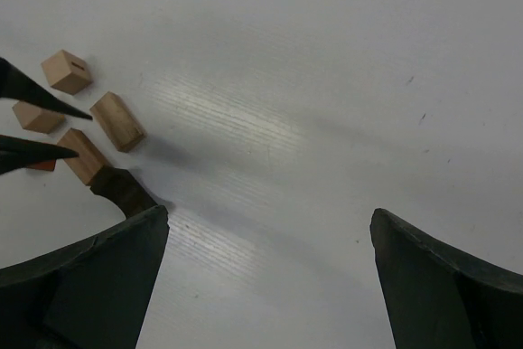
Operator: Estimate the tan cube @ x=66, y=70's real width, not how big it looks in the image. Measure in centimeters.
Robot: ~4.4 cm.
